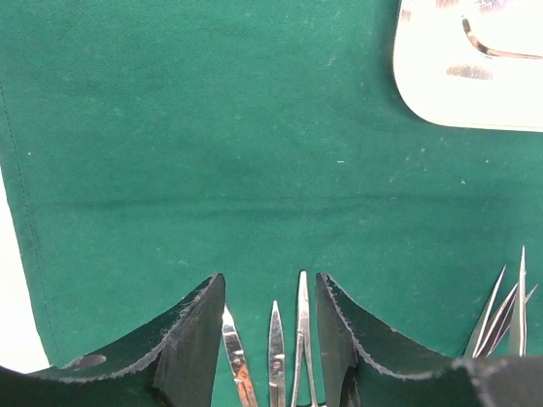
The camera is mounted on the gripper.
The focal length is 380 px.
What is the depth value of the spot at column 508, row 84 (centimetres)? Close to 19.8 centimetres.
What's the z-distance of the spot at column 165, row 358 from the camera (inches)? Maybe 2.8 inches.
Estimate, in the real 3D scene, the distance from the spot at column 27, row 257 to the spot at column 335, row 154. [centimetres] That's roughly 17.5 centimetres.
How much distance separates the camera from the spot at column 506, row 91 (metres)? Depth: 0.199 metres.
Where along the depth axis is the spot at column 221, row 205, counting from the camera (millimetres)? 207 millimetres or so.
